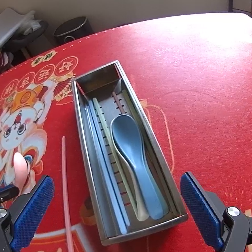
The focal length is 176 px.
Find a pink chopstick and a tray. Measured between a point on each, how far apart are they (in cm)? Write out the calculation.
Pink chopstick: at (65, 202), depth: about 23.5 cm
Tray: at (87, 146), depth: about 23.2 cm
Difference in the image plane: about 9.0 cm
Depth difference = 23.5 - 23.2 = 0.3 cm
Total distance = sqrt(difference in the image plane^2 + depth difference^2) = sqrt(9.0^2 + 0.3^2) = 9.0 cm
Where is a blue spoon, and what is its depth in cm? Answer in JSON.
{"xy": [132, 153], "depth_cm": 22.5}
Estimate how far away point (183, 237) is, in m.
0.171
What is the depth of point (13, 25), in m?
0.839
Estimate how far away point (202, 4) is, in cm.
88.6
